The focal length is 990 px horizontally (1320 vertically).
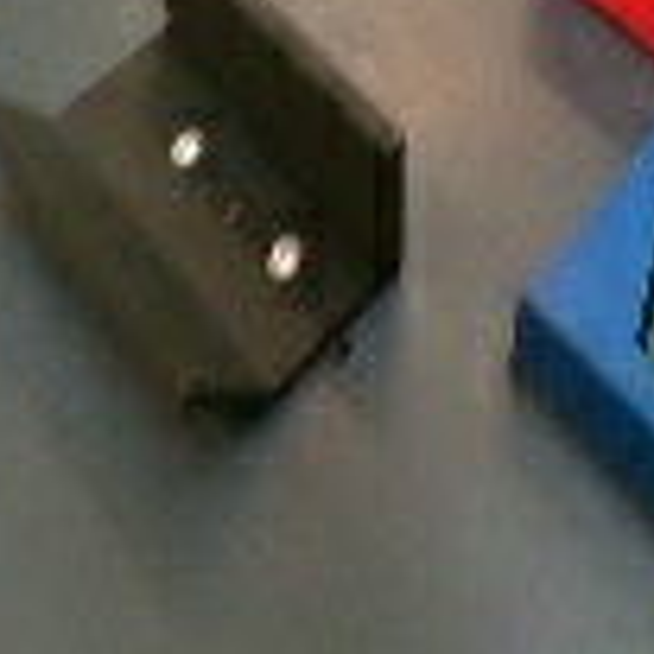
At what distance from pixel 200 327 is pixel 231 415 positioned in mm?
23

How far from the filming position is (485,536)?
11.36 inches

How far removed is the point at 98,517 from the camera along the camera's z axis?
299 mm

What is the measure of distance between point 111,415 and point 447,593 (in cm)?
11.2

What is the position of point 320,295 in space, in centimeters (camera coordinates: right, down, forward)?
(-0.1, -0.8, 32.1)

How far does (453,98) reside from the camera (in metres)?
0.36

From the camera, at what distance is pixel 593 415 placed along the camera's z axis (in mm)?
289

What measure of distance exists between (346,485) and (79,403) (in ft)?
0.28

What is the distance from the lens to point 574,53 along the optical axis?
0.37 m

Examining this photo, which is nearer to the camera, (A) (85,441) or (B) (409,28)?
(A) (85,441)

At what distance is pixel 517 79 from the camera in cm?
36.5

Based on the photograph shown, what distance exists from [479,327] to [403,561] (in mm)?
66

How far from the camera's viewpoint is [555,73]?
1.199ft

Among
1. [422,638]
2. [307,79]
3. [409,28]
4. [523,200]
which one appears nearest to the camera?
[422,638]

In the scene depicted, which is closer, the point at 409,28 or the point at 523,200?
the point at 523,200

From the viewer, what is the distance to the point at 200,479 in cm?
30.3

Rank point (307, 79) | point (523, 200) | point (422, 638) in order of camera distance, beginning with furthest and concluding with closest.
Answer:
point (523, 200) > point (307, 79) > point (422, 638)

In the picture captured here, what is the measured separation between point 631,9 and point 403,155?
12.4cm

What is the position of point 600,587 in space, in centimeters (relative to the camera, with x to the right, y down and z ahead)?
(7.8, 5.6, 27.9)

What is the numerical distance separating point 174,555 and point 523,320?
0.12m

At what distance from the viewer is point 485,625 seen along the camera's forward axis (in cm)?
27.7

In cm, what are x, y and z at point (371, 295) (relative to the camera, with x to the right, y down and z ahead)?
(1.5, -0.8, 32.3)
